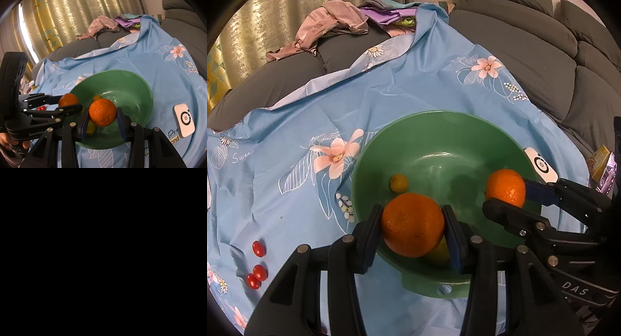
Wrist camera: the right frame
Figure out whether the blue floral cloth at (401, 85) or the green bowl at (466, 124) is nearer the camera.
Pretty sure it's the green bowl.

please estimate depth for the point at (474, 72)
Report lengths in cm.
The point at (474, 72) sits about 46.0 centimetres away.

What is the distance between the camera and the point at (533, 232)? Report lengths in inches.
About 2.9 inches from the camera.

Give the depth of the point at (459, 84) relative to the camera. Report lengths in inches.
Maybe 17.7 inches.

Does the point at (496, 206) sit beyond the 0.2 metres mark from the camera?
no

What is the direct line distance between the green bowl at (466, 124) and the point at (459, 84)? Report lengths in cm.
Roughly 32.7 centimetres in a straight line.

